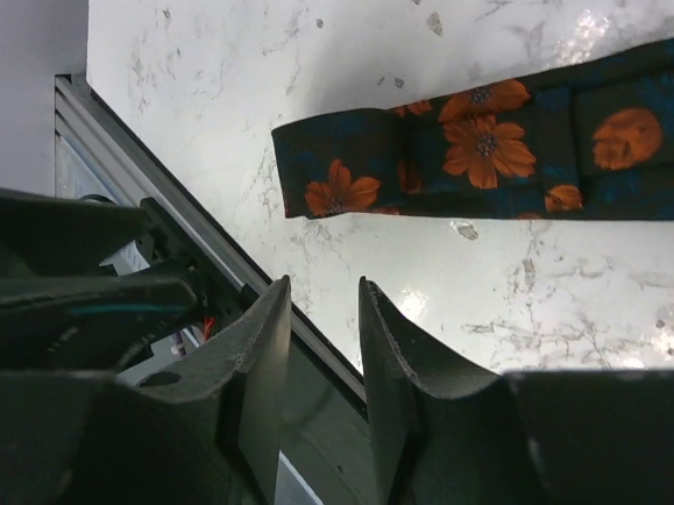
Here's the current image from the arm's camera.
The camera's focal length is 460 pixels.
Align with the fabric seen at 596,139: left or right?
Right, judging by the image.
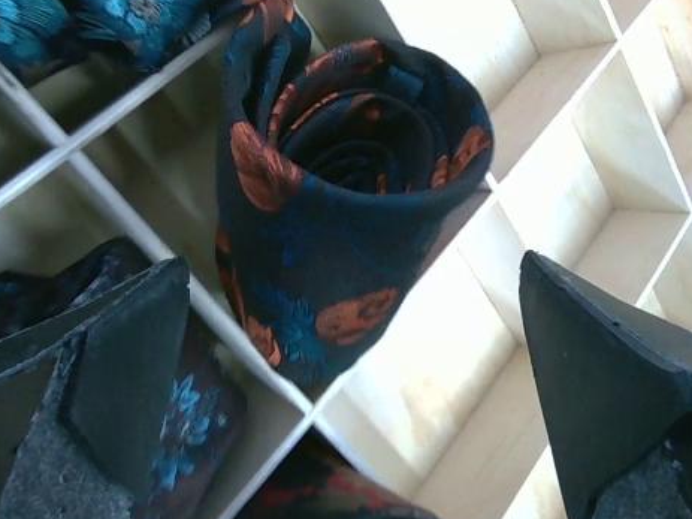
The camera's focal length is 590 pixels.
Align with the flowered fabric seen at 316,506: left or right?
Left, judging by the image.
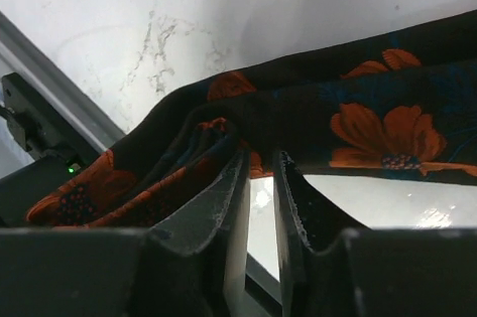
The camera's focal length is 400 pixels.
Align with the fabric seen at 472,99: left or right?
Right, judging by the image.
